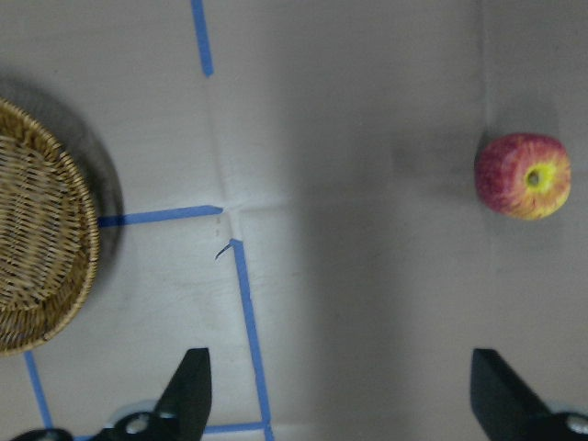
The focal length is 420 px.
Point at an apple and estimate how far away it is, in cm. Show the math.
Pixel: (524, 175)
Edge pixels: (522, 133), (522, 219)
Size in pixels = 219 - 133 = 86 px
True size ≈ 6.7 cm
Depth = focal length · true size / size in pixels = 420 · 6.7 / 86 = 32.7 cm
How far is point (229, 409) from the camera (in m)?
0.435
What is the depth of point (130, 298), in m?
0.413
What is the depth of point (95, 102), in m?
0.377
